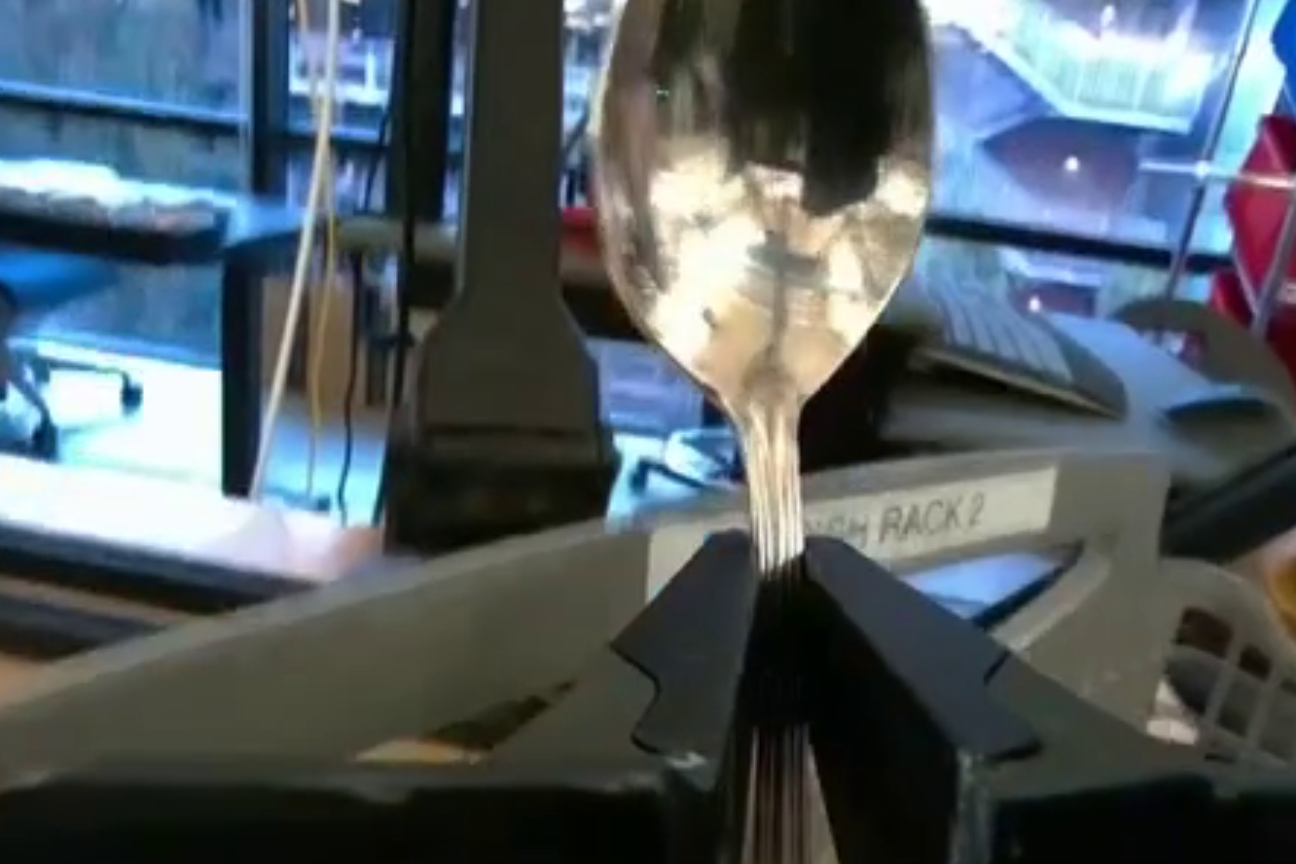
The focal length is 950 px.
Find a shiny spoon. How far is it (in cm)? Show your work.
Location: (772, 126)
Edges: (602, 261), (912, 261)
Size in pixels = 912 − 602 = 310 px
True size ≈ 3.9 cm
Depth = focal length × true size / size in pixels = 950 × 3.9 / 310 = 12.0 cm
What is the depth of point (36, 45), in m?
3.171
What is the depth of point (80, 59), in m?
3.172
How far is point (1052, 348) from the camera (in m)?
0.841
